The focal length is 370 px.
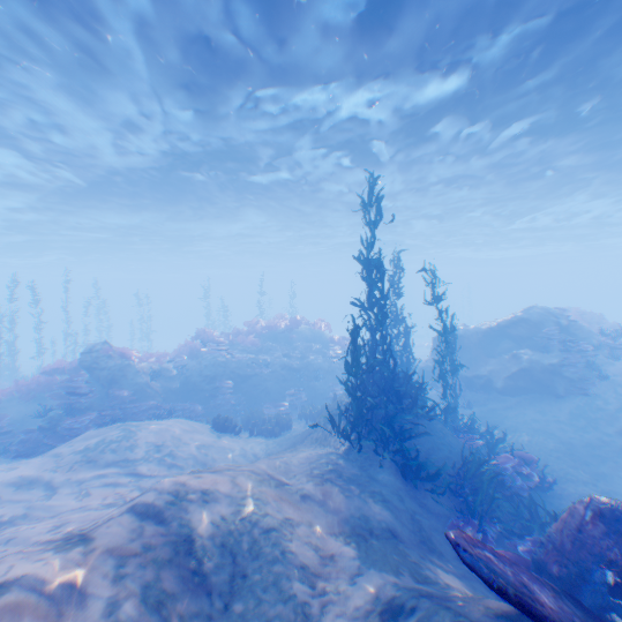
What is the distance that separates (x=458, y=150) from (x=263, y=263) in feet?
153

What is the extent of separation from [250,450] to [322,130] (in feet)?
43.1

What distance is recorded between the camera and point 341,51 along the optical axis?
10.8 metres

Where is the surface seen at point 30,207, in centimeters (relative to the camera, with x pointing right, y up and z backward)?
(-1997, 750, -2663)

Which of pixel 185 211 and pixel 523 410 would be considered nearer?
pixel 523 410

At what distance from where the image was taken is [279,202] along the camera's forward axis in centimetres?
2658

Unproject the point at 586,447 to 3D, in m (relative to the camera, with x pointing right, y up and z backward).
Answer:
(9.43, -4.61, -12.58)

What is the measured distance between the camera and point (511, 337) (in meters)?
18.6

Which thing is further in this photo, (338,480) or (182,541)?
(338,480)

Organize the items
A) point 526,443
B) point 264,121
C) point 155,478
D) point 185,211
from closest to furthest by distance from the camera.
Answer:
point 155,478, point 526,443, point 264,121, point 185,211

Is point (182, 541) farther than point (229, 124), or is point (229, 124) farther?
point (229, 124)

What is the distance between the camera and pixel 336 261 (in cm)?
6112

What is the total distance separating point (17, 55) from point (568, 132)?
69.8ft

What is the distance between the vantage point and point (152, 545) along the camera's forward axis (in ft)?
13.6

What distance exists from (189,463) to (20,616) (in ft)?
25.2

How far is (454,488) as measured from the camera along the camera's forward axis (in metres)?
8.72

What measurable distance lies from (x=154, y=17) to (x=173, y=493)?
37.2ft

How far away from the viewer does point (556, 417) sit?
14287mm

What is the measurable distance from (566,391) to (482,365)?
3.79 metres

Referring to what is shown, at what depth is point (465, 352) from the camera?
19.3 metres

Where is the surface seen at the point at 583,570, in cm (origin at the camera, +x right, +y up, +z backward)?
(378, -358, -520)

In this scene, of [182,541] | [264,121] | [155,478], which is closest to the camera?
[182,541]

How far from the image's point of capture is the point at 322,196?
25368 mm
